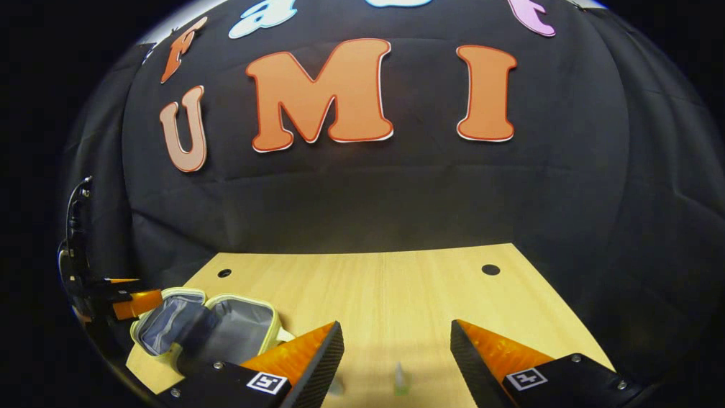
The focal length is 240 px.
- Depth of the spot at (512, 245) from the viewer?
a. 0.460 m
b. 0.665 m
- b
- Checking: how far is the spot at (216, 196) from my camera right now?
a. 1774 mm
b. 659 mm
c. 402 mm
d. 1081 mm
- b
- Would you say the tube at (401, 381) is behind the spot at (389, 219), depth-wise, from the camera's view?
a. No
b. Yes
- a
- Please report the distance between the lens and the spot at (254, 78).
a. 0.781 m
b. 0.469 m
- b
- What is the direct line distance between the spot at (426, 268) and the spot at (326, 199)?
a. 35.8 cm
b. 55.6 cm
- a
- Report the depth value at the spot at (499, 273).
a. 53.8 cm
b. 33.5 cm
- a
